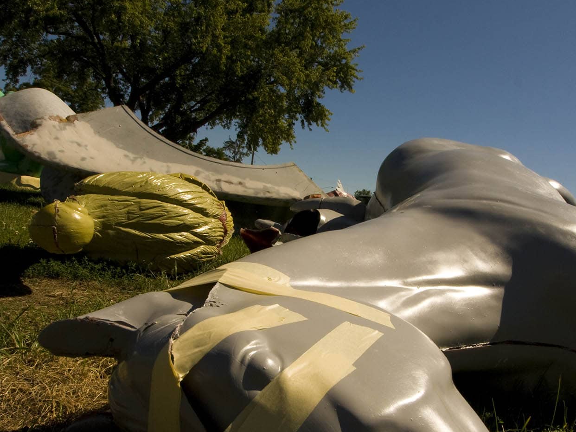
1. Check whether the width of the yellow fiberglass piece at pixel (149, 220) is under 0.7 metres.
Yep.
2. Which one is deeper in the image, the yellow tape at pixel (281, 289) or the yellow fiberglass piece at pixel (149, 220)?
yellow fiberglass piece
